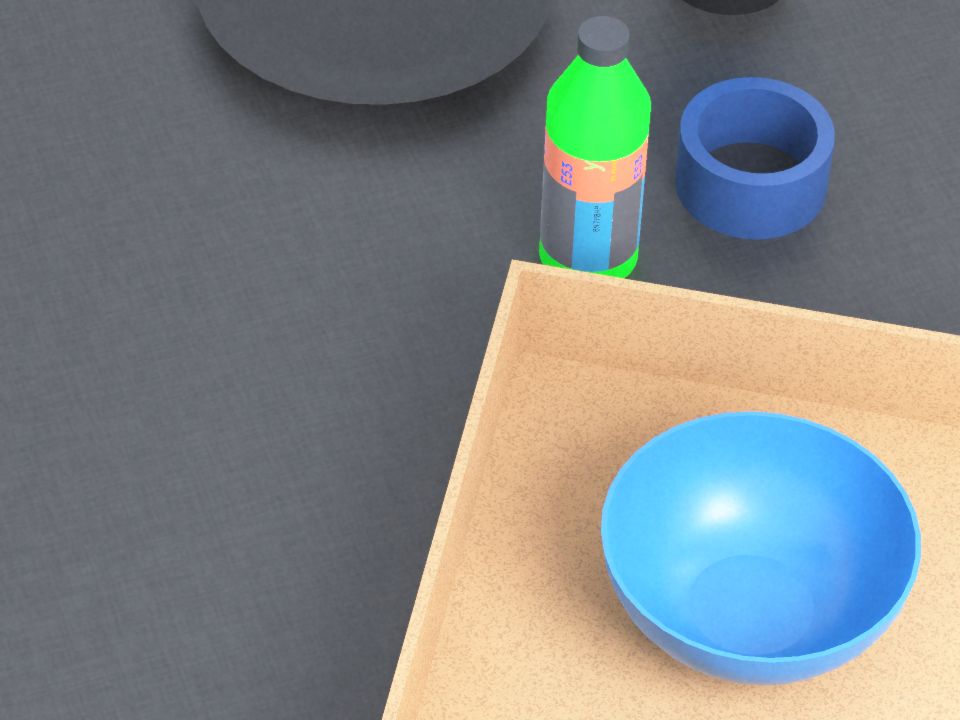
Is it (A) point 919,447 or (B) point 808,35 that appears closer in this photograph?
(A) point 919,447

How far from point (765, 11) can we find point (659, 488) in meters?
0.46

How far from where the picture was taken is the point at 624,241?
2.04 meters

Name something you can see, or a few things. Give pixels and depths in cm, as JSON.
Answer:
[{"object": "bottle", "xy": [595, 157], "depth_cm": 197.5}, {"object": "bowl", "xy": [759, 546], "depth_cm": 191.7}]

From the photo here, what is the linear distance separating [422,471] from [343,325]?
12.5 centimetres

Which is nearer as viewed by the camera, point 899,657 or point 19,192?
point 899,657

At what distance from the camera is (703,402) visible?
2.00 m

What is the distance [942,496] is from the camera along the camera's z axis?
195.3cm

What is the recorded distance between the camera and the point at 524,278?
77.63 inches

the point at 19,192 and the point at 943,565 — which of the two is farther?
the point at 19,192

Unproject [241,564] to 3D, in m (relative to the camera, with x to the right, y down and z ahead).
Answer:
(-0.137, 0.118, 1.910)

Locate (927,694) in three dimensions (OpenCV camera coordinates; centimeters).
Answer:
(25.0, 18.7, 185.7)

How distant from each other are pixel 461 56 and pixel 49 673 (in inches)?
21.58

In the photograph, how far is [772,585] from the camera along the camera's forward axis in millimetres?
1901

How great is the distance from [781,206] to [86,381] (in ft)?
1.46

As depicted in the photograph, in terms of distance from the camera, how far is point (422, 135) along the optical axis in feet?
7.04

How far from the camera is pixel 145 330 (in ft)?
6.66

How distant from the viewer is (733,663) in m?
1.79
